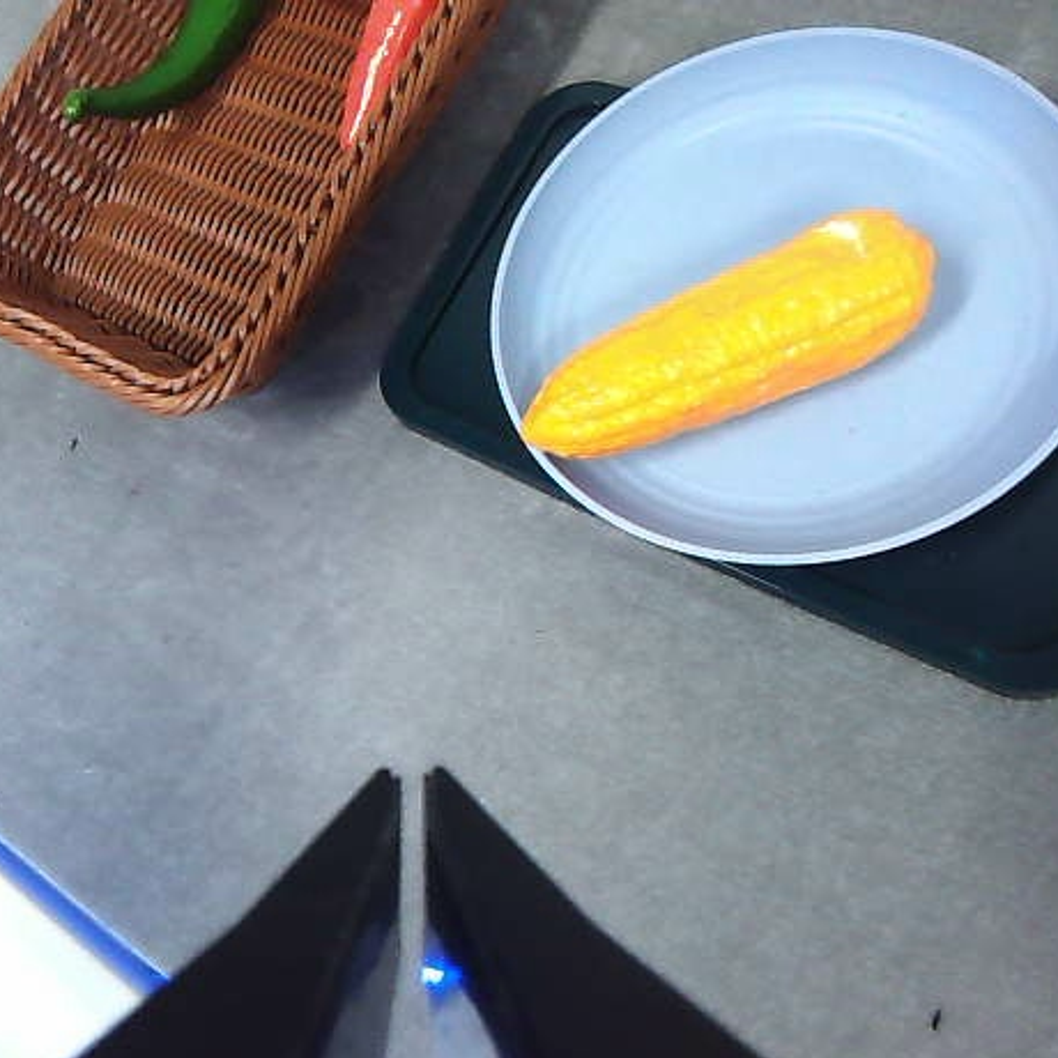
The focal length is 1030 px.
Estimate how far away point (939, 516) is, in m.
0.314
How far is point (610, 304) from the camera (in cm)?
39.2
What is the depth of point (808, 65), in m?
0.377
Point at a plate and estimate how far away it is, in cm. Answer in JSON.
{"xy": [1033, 415], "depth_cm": 31.7}
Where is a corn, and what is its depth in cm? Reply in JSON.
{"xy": [732, 339], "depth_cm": 32.6}
